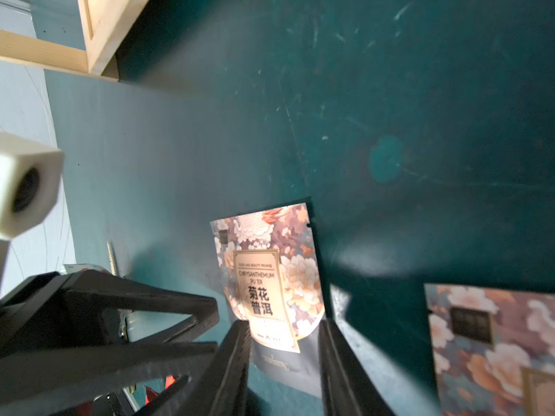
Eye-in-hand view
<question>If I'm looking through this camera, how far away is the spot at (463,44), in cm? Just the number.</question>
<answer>6.8</answer>
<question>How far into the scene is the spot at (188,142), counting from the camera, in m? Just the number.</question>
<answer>0.169</answer>
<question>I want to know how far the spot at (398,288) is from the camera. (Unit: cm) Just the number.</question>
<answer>8.8</answer>
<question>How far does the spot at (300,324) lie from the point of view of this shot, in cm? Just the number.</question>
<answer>11.9</answer>
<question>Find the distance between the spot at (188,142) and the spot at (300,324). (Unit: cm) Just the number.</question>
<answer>13.5</answer>
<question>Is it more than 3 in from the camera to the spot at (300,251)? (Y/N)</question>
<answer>Y</answer>
